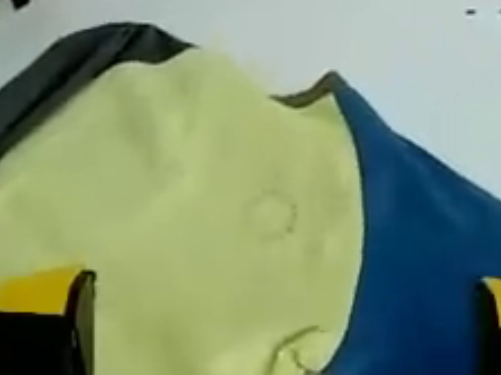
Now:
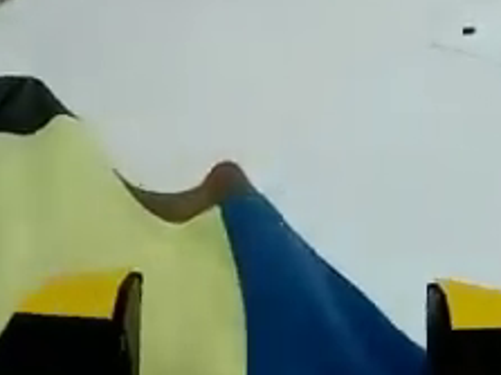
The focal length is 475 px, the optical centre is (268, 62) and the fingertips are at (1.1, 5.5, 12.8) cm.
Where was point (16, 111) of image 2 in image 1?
[144, 46]
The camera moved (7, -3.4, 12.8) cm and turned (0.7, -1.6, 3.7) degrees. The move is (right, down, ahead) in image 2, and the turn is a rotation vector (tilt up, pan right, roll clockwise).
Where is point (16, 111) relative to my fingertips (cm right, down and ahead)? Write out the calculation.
Match in image 1: (144, 46)
Lens distortion: too large to triangulate
Estimated depth ≈ 29.3 cm
Right of the camera ≈ -17.3 cm
Down from the camera ≈ 3.3 cm
Offset = (right, down, depth) - fingertips = (-17.3, 3.3, 29.3) - (1.1, 5.5, 12.8) = (-18.4, -2.2, 16.5) cm
Between the fingers? no
